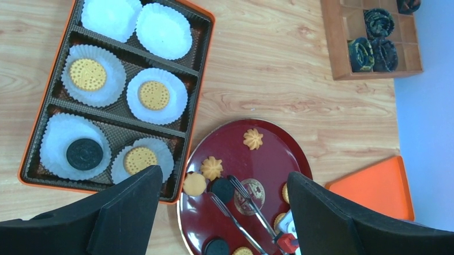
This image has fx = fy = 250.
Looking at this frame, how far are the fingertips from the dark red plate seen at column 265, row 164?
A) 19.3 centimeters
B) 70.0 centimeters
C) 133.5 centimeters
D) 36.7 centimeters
D)
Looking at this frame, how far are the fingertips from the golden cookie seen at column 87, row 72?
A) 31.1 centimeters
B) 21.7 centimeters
A)
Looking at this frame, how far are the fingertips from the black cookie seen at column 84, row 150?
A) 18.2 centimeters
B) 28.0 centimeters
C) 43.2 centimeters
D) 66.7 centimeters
B)
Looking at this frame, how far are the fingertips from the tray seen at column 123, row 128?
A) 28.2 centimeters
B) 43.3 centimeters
A)
